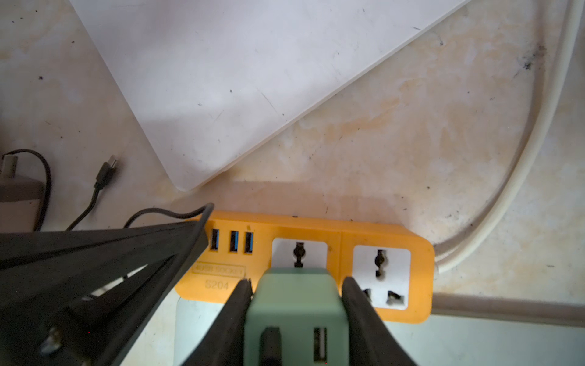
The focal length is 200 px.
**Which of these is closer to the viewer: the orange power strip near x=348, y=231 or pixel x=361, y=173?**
the orange power strip near x=348, y=231

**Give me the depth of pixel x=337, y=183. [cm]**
15.7 cm

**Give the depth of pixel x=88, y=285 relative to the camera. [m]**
0.078 m

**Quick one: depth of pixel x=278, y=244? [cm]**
12.9 cm

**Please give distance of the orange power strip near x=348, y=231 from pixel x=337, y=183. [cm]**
4.0 cm

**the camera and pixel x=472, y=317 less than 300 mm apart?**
yep

